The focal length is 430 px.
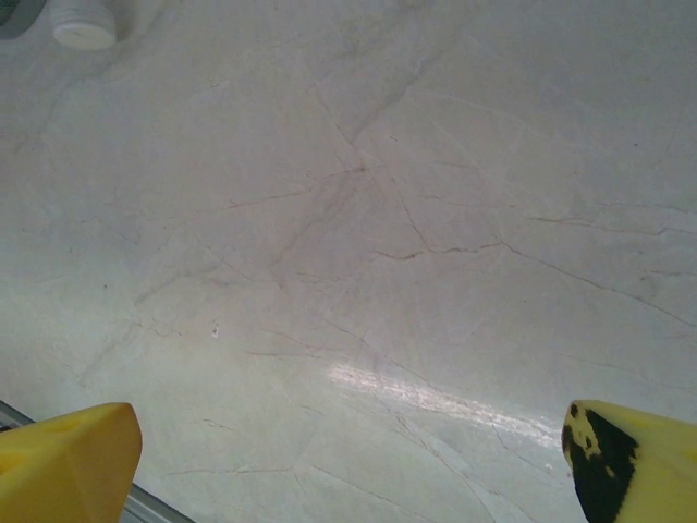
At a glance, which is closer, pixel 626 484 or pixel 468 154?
pixel 626 484

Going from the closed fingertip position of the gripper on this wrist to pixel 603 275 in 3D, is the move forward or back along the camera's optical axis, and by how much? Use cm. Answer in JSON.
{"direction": "forward", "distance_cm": 8.6}

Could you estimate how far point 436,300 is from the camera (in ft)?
0.716

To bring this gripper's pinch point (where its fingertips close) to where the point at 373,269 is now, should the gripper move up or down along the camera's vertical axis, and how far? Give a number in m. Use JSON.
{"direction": "up", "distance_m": 0.031}

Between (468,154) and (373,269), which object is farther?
(373,269)

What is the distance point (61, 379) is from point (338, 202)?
371mm

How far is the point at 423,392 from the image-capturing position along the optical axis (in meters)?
0.227

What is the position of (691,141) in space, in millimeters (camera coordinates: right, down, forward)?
(131, -46, 160)

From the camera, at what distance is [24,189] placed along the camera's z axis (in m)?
0.428

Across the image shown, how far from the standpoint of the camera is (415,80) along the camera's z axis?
0.697 ft

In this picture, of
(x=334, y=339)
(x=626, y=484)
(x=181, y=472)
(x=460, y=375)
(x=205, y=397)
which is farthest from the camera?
(x=181, y=472)

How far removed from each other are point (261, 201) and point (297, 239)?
0.119 feet

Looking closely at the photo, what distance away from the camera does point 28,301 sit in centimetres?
44.8

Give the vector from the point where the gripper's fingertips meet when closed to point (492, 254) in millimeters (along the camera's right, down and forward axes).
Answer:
(69, -39, 109)

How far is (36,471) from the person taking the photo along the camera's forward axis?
2.54 inches

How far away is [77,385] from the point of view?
413 mm

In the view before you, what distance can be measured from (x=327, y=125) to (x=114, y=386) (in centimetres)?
30.3

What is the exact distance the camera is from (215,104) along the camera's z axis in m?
0.283

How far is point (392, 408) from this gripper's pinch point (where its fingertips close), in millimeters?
154

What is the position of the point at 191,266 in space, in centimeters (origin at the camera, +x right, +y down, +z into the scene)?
(-11.1, 0.3, 31.1)

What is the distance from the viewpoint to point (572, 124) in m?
0.179

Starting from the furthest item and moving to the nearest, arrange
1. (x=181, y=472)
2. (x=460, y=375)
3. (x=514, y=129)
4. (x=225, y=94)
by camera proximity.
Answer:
(x=181, y=472), (x=225, y=94), (x=460, y=375), (x=514, y=129)

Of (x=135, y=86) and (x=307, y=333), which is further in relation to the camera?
(x=135, y=86)

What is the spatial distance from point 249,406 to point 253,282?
0.088m

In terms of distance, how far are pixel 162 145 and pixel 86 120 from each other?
103 mm

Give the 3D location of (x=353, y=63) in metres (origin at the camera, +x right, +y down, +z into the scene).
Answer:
(0.005, -0.107, 0.229)

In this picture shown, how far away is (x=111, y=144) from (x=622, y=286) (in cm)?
36.4
